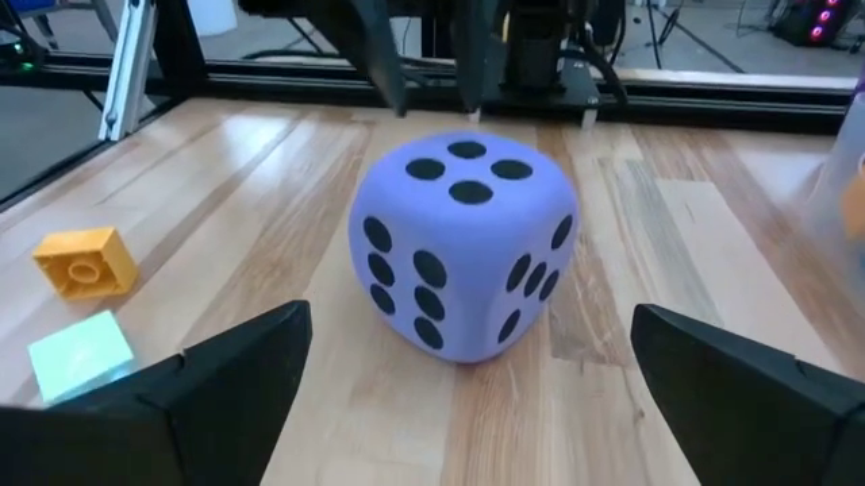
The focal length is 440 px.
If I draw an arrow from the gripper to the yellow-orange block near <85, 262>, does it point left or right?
left

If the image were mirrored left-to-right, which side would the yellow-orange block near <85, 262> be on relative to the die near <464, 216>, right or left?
right

